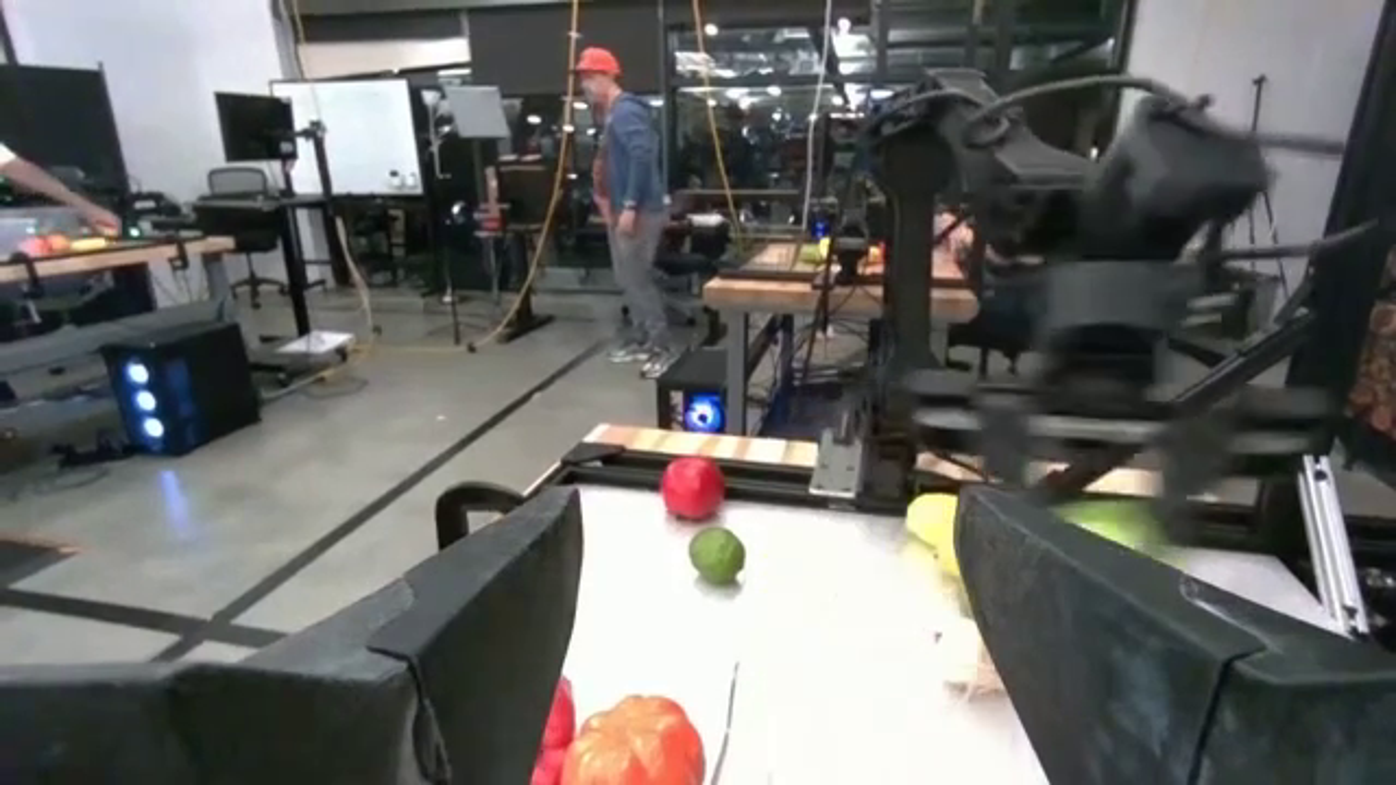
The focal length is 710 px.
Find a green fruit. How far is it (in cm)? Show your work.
Position in the image: (714, 546)
Opposite edges: (717, 528), (717, 583)
Size in pixels = 583 − 528 = 55 px
Actual size ≈ 4.8 cm
Distance from the camera = focal length × actual size / size in pixels = 710 × 4.8 / 55 = 62.0 cm
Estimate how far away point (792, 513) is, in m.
0.771
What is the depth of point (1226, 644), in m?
0.060
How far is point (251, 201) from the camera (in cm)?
355.4
